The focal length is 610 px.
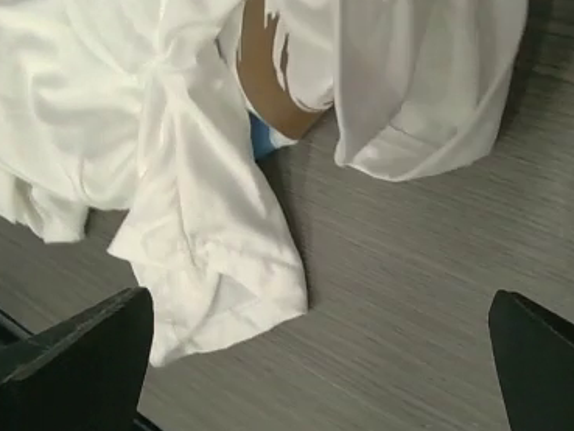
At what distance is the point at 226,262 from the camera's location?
0.287 meters

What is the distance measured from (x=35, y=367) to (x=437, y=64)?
140mm

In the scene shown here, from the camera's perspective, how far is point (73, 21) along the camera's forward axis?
27.5 cm

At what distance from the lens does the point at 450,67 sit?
180 mm

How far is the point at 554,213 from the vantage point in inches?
8.30

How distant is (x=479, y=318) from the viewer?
0.241 meters

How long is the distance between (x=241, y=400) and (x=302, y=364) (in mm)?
59

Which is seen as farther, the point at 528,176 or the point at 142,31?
the point at 142,31

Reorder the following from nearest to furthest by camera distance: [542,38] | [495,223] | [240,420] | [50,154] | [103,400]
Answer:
[103,400], [542,38], [495,223], [50,154], [240,420]

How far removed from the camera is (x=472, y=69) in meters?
0.176

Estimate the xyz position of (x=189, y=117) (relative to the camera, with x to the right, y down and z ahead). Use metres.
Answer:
(-0.041, -0.041, 0.260)

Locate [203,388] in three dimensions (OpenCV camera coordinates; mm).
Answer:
(-50, 104, 368)

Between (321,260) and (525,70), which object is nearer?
(525,70)

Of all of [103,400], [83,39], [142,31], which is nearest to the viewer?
[103,400]

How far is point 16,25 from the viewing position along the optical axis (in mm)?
312

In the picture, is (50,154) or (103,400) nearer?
(103,400)

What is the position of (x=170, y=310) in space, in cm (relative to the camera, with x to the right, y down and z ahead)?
(-6.2, 5.1, 32.9)

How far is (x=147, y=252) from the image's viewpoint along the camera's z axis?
1.050 ft

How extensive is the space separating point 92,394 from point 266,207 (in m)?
0.157

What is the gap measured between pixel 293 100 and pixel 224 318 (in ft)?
0.448

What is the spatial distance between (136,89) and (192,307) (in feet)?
0.366

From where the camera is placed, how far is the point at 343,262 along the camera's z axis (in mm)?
275

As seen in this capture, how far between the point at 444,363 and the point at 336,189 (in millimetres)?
89
